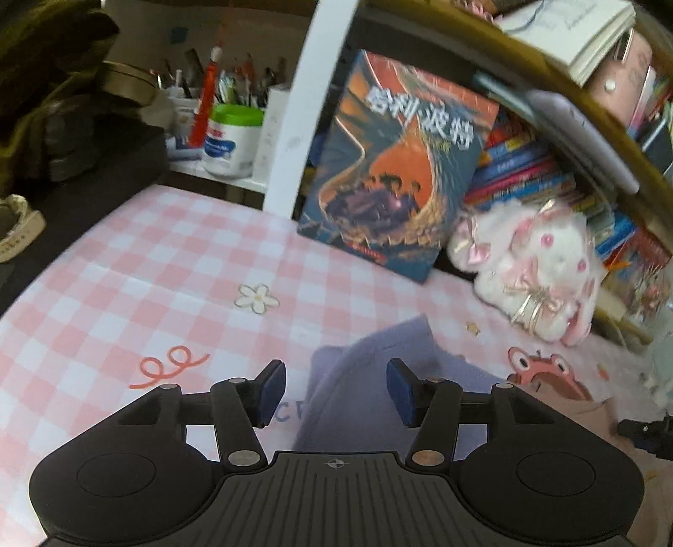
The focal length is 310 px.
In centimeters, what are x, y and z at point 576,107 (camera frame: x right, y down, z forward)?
(32.6, -25.0, 28.0)

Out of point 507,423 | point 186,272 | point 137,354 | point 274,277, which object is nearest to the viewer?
point 507,423

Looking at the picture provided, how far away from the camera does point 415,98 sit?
0.284 meters

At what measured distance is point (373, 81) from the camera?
283 millimetres

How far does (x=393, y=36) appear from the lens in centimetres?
38.1

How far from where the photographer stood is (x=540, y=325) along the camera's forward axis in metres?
0.349

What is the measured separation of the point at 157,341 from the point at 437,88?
1.174ft

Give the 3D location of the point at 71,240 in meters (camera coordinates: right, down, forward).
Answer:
(-0.273, -0.052, 0.233)

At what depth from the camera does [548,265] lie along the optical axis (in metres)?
0.328

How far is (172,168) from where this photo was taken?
42.3 cm

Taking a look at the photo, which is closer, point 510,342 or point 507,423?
point 507,423

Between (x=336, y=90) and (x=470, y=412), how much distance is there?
13.55 inches

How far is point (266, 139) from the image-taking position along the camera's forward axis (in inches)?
15.62

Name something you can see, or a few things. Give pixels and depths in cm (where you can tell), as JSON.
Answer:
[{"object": "lavender garment", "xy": [378, 378]}, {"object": "leaning book", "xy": [400, 168], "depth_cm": 31.8}, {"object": "pink checked worktop", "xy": [125, 274], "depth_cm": 23.7}]

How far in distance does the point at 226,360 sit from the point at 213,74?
34.1 centimetres

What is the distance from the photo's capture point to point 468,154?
29.7 centimetres

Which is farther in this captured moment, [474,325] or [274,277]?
[474,325]

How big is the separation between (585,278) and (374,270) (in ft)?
0.933
